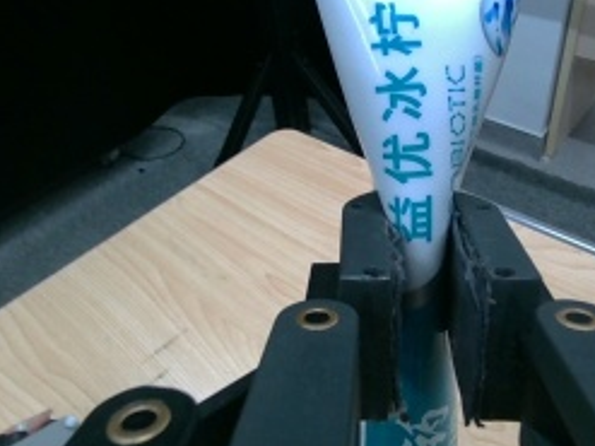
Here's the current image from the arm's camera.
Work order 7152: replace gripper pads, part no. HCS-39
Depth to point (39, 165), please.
5.0 feet
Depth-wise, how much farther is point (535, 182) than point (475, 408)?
4.3 feet
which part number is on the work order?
HCS-39
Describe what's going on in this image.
A robot gripper is holding a white and teal tube with Chinese lettering above a light wood-grain table.
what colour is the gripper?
Mostly black
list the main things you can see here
A gripper, a printed tube, a wood-grain table, black stand legs and a grey floor.
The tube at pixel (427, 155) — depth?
0.3 feet
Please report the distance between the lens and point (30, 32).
4.4 feet
